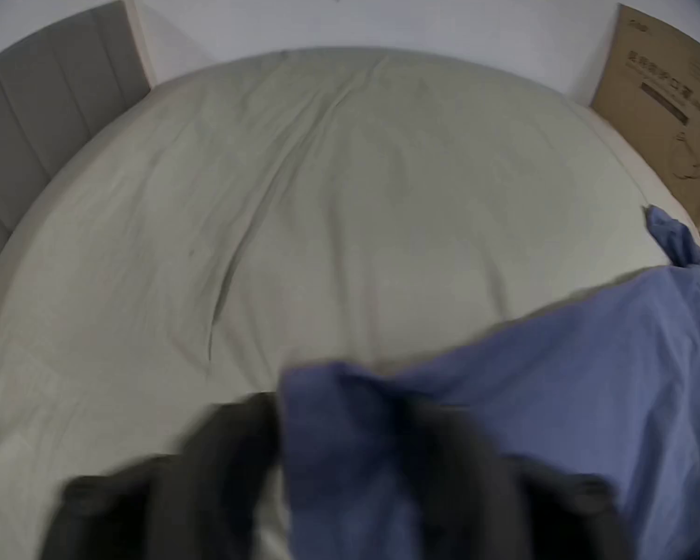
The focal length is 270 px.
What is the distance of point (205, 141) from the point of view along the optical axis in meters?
0.23

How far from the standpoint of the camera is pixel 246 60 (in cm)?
50.2

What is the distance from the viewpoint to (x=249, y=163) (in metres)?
0.19

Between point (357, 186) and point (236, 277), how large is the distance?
100 millimetres

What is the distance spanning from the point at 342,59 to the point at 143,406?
2.021 ft

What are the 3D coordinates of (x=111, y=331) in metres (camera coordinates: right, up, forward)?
(-0.142, -0.030, 0.114)

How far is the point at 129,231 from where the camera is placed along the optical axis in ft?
0.52

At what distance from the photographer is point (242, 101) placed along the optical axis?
286 mm

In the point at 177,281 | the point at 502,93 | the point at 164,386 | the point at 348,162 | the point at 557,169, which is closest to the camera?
the point at 164,386

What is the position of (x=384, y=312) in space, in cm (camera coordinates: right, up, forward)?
(1.7, -1.5, 12.5)

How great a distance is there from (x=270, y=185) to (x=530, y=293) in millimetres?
183

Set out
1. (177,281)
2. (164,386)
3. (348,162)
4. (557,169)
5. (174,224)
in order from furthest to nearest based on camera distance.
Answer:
(557,169) → (348,162) → (174,224) → (177,281) → (164,386)

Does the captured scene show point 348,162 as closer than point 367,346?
No

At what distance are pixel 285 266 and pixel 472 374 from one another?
118 mm

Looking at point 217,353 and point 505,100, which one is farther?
point 505,100

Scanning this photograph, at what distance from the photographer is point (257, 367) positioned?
4.31 inches

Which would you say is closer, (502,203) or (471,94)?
(502,203)

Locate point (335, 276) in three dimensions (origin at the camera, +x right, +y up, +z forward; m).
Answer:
(-0.008, 0.002, 0.135)

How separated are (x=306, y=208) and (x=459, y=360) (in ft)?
0.42

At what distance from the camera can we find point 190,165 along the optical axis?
0.20 m

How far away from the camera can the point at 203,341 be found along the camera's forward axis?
11.5 centimetres

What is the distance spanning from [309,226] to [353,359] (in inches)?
3.23

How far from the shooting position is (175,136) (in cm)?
24.3
